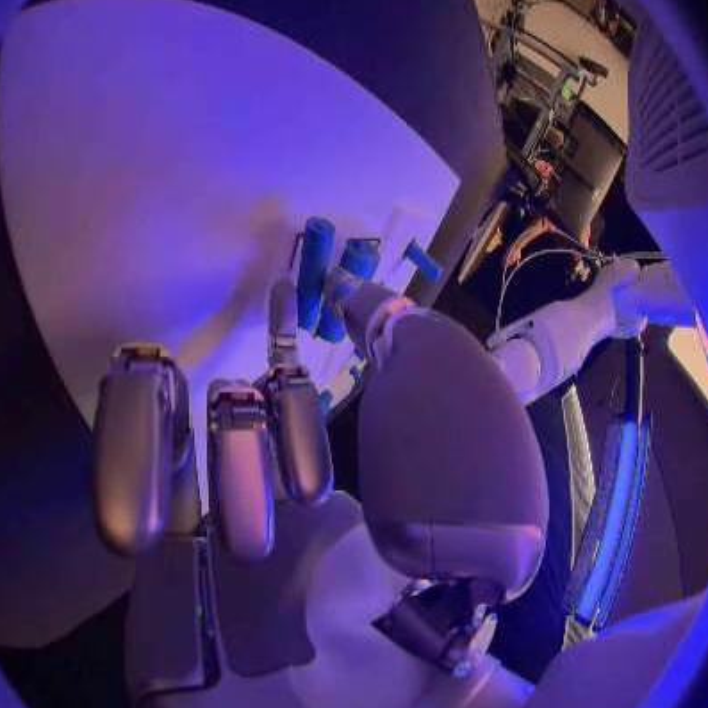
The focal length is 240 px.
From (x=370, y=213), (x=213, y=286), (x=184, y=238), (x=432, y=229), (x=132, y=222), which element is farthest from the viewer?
(x=432, y=229)

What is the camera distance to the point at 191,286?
89 millimetres

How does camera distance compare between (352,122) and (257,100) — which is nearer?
(257,100)

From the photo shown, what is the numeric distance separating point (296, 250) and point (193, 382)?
8.8 cm

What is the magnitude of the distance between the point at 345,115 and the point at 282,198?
0.048 metres

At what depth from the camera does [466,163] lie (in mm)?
262

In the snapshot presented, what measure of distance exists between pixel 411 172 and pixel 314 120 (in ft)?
0.379

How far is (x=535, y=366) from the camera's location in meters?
0.327

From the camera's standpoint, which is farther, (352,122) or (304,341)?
(304,341)

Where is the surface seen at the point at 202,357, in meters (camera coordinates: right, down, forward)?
(-0.085, 0.002, 0.118)

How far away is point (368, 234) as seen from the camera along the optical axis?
18.2 centimetres

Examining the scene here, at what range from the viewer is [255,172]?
0.275 ft

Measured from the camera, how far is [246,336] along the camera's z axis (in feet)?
0.459

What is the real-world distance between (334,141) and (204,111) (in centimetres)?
6.8

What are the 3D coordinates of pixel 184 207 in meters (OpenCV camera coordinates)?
(-0.062, -0.044, 0.068)

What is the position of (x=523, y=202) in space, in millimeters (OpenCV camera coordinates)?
(482, -335, 533)

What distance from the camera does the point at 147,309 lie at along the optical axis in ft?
0.248

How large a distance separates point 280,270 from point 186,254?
58mm

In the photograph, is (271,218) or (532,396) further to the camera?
(532,396)

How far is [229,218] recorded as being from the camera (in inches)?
3.42

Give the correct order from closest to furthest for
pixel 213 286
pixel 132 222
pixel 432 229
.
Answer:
1. pixel 132 222
2. pixel 213 286
3. pixel 432 229

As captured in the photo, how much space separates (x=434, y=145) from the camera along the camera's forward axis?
0.179 m

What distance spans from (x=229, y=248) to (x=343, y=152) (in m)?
0.074
